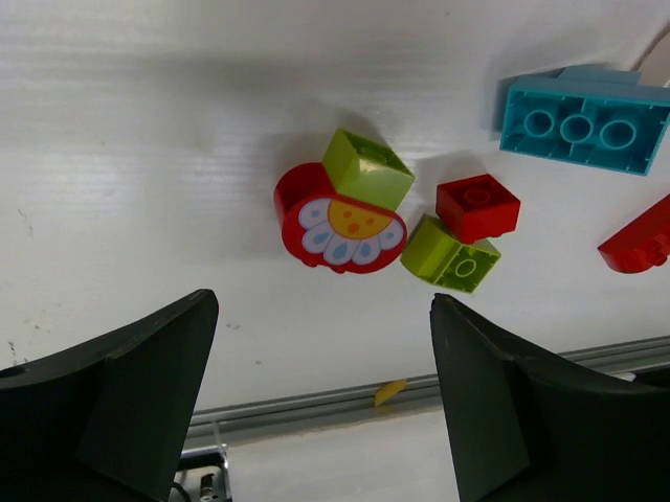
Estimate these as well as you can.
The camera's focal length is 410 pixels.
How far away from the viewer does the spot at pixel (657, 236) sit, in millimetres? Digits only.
272
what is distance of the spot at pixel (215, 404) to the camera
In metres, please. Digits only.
0.295
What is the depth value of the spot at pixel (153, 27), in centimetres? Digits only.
15.1
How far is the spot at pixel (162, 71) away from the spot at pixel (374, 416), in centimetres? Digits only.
30.2
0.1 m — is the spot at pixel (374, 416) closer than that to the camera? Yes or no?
No
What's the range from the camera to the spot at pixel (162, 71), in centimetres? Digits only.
16.0
